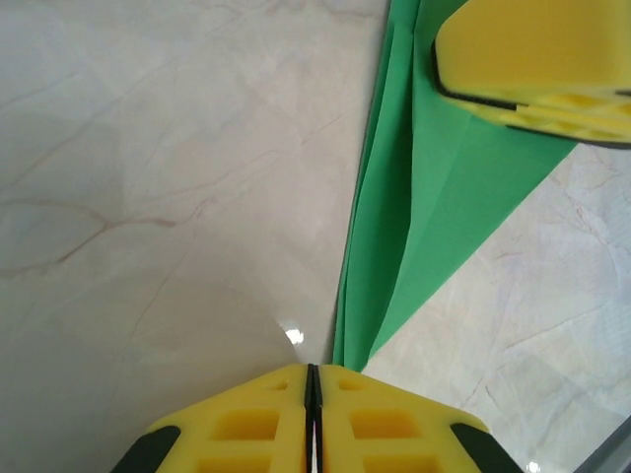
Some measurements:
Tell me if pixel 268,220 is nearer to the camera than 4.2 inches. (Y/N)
Y
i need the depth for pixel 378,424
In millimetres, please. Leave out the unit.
71
